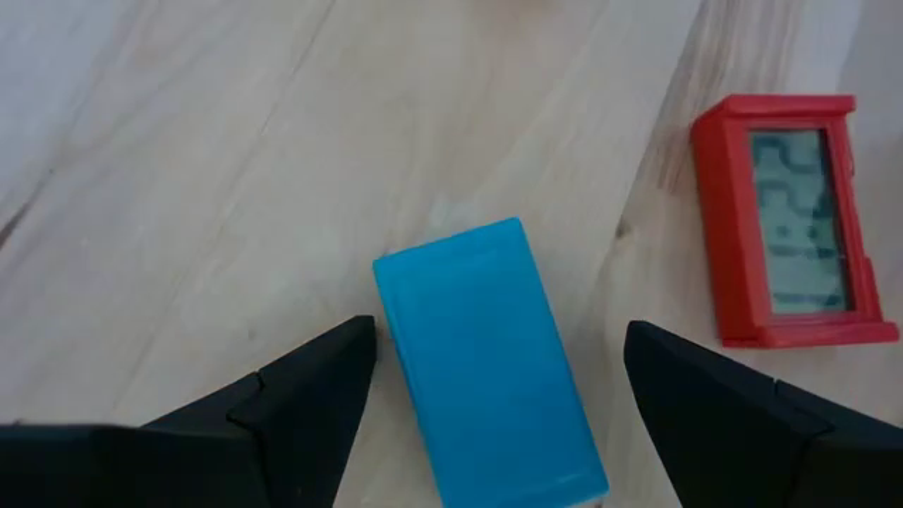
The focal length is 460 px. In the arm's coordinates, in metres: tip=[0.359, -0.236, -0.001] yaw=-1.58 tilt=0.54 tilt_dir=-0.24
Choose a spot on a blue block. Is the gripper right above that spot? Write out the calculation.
Blue block: pixel (491, 359)
Spot straight below the gripper: (497, 338)
Offset right in the image ≈ -0.005 m
Offset up in the image ≈ -0.005 m
Image right, in the arm's axes = (cos(yaw), sin(yaw)) = (cos(-1.58), sin(-1.58)) = (-0.009, -1.000)
Image up, in the arm's axes = (-sin(yaw), cos(yaw)) = (1.000, -0.009)
Move = offset right × image right + offset up × image up = -0.005 × (-0.009, -1.000) + (-0.005) × (1.000, -0.009) = (-0.005, 0.005) m
Goal = tip + move = (0.359, -0.236) + (-0.005, 0.005) = (0.354, -0.231) m
Distance to move = √((-0.005)² + 0.005²) = 0.007 m
Lined up (within 0.02 m)? 0.007 < 0.02, so yes
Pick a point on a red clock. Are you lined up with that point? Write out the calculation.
Red clock: pixel (788, 219)
Spot straight below the gripper: (497, 338)
Offset right in the image ≈ 0.069 m
Offset up in the image ≈ 0.028 m
Image right, in the arm's axes = (cos(yaw), sin(yaw)) = (cos(-1.58), sin(-1.58)) = (-0.009, -1.000)
Image up, in the arm's axes = (-sin(yaw), cos(yaw)) = (1.000, -0.009)
Move = offset right × image right + offset up × image up = 0.069 × (-0.009, -1.000) + 0.028 × (1.000, -0.009) = (0.027, -0.069) m
Goal = tip + move = (0.359, -0.236) + (0.027, -0.069) = (0.386, -0.305) m
Distance to move = √(0.027² + (-0.069)²) = 0.074 m
Lined up (within 0.02 m)? 0.074 ≥ 0.02, so no
